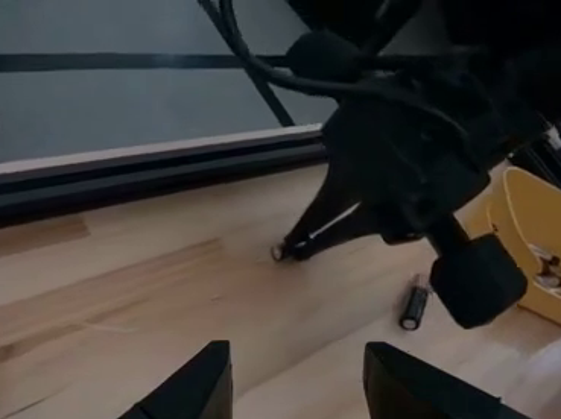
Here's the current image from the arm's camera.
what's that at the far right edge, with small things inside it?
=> a yellow container
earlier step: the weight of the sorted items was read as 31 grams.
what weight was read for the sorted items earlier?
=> it was read as 31 grams.
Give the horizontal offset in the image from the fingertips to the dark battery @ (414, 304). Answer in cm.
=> right by 10.4 centimeters
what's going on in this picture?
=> a black robot gripper is reaching down to a small object on a wooden surface, with a battery lying nearby and a yellow container at the right.
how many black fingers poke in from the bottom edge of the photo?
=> two
